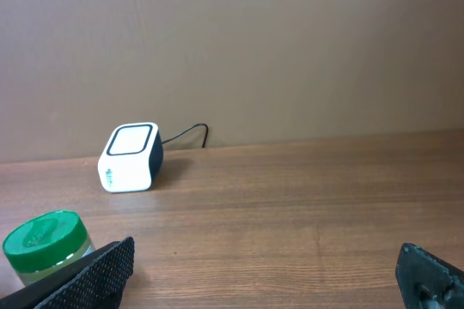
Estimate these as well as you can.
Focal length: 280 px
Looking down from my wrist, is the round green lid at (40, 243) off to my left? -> Yes.
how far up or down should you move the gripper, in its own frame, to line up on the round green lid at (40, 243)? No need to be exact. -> 11cm down.
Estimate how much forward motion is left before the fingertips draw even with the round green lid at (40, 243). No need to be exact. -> 13cm.
